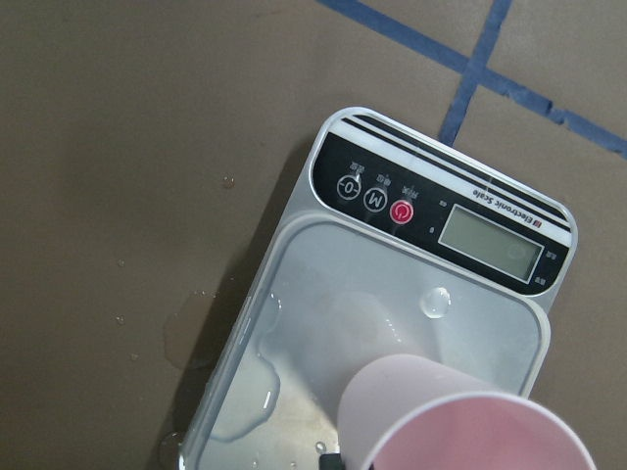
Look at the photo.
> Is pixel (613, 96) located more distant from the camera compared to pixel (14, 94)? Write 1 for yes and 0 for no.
1
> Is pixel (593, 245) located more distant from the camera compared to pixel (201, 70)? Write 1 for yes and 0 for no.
1
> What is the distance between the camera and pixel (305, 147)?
238 mm.
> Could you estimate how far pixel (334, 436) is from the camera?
217 mm.
